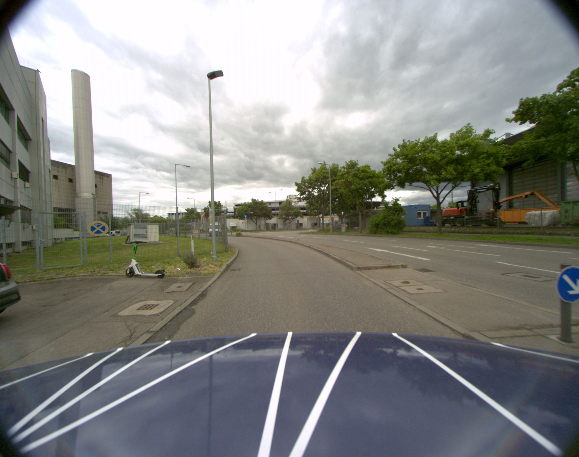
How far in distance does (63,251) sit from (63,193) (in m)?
94.6

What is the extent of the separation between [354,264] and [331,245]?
27.5 ft

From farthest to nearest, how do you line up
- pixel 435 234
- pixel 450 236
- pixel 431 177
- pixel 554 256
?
pixel 435 234 > pixel 450 236 > pixel 431 177 > pixel 554 256

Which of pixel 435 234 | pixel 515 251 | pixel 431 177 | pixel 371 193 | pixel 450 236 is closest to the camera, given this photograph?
pixel 515 251

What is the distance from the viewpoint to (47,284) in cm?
606

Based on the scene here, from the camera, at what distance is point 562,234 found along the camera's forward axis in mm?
13775

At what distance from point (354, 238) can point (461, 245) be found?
9.69 metres

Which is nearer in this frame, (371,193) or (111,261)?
(111,261)

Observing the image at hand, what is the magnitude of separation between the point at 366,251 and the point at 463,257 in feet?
14.4

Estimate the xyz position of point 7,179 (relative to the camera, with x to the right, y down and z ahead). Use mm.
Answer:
(-21128, -3861, 15199)

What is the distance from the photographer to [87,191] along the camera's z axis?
7971 centimetres

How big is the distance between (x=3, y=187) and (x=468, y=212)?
40.2m

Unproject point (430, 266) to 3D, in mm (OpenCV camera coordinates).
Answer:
(5228, 1332, 7599)

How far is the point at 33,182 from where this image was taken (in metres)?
21.9

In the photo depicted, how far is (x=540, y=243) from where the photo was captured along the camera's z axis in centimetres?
1145

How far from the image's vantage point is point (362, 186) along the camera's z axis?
2503 cm

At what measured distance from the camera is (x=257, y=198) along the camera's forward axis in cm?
6488

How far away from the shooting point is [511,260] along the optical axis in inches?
324

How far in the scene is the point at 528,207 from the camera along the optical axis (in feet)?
83.0

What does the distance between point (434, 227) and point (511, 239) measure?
11545mm

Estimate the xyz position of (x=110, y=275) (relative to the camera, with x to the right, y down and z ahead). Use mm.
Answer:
(-6076, 1517, 6839)

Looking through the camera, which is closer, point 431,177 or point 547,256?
point 547,256

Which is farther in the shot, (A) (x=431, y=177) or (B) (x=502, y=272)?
(A) (x=431, y=177)
